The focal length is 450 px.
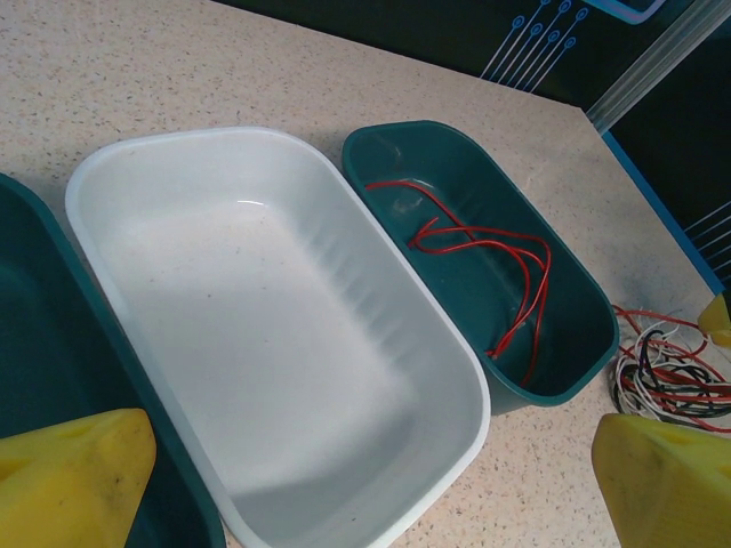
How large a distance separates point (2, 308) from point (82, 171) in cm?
8.3

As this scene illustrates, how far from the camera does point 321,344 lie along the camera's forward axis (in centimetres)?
29.9

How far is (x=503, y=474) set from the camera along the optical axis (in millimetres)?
306

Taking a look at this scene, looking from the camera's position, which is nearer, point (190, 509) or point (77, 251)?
point (190, 509)

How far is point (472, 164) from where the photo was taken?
413 mm

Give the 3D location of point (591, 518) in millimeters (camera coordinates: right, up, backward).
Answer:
(162, -176, -316)

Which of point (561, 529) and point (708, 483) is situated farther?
point (561, 529)

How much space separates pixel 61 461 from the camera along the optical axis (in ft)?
0.225

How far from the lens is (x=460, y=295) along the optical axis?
381mm

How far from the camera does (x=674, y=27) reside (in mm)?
677

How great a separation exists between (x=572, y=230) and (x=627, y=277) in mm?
86

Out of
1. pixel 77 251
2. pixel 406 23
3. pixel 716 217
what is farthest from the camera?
pixel 716 217

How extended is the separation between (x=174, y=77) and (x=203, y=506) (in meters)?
0.354

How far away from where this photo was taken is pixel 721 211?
0.653m

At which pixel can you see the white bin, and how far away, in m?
(103, 171), 0.236 m

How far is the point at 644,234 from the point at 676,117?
9.75 inches

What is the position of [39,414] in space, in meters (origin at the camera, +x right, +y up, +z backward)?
(-0.156, -0.068, -0.211)

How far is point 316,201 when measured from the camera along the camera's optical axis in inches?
12.58
